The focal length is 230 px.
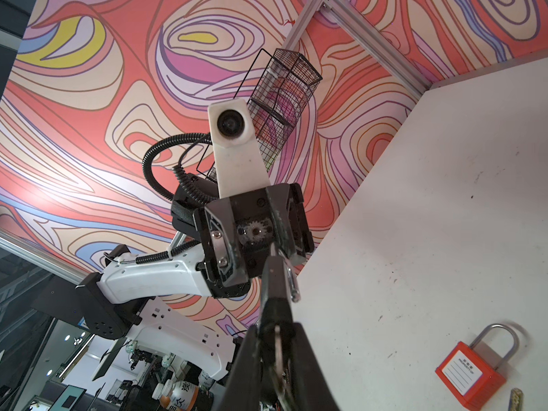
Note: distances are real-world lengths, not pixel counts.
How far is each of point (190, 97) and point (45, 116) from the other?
1.293 ft

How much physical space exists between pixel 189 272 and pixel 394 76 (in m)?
0.734

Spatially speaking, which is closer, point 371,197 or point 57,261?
point 371,197

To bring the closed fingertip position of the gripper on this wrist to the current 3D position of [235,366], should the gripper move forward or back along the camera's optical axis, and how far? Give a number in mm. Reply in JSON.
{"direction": "back", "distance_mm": 23}

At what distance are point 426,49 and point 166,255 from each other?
724mm

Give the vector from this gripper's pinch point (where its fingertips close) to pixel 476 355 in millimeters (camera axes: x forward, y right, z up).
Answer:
(148, 214, -96)

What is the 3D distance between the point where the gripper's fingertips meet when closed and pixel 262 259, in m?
0.103

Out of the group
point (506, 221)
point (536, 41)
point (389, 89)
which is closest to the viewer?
point (506, 221)

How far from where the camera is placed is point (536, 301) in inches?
9.41

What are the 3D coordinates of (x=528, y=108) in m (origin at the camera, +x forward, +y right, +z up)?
(0.355, 0.388, 0.139)

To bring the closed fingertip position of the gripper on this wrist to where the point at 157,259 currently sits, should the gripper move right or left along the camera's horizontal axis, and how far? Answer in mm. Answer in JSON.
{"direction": "left", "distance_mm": 176}

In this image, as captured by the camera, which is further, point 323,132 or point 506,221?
point 323,132

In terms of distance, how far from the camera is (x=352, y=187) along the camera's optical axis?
747mm

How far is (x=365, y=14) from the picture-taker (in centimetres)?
60.6

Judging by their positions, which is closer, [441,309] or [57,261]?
[441,309]

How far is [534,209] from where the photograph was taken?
28.2 cm

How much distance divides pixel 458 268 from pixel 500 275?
4.8 cm

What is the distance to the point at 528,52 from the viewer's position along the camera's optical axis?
425mm

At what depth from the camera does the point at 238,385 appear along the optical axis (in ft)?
0.210

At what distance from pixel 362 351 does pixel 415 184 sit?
320 mm

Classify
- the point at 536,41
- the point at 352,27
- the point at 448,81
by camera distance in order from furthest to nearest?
the point at 352,27 → the point at 448,81 → the point at 536,41

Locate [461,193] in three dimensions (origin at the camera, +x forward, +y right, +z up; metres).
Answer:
(0.377, 0.304, 0.018)

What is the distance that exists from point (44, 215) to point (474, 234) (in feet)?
3.415

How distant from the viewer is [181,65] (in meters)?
0.621

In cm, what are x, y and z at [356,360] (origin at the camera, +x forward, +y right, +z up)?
(38.6, 13.7, -24.2)

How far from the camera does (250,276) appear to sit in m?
0.195

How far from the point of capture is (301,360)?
71mm
